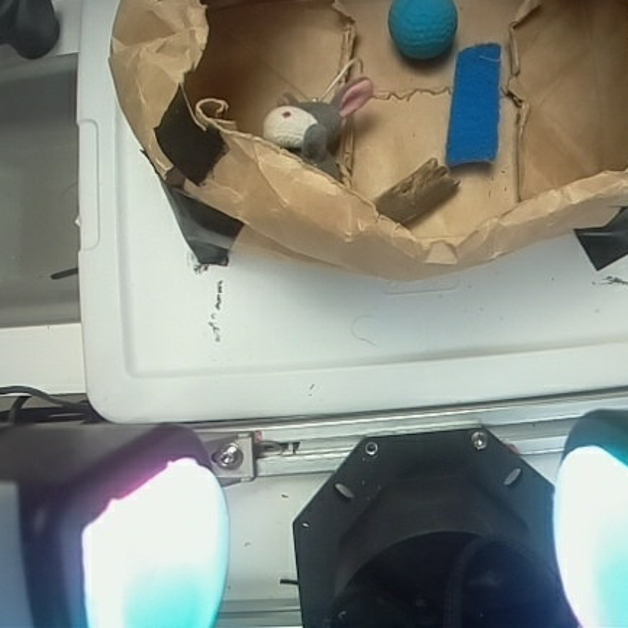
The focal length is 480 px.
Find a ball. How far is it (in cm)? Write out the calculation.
Position in the image: (424, 21)
Endpoints: (387, 22), (457, 22)
Span in the image = 457 - 387 = 70 px
Real span ≈ 4.0 cm
Distance = focal length × real span / span in the image = 480 × 4.0 / 70 = 27.4 cm
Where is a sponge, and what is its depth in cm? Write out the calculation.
Position in the image: (476, 103)
Endpoints: (471, 164), (479, 44)
Span in the image = √((479 - 471)² + (164 - 44)²) = 120 px
Real span ≈ 7.1 cm
Distance = focal length × real span / span in the image = 480 × 7.1 / 120 = 28.4 cm
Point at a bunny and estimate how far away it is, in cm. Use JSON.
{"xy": [309, 122], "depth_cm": 24.3}
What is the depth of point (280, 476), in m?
0.286
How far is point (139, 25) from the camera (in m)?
0.193
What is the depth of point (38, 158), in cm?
36.4
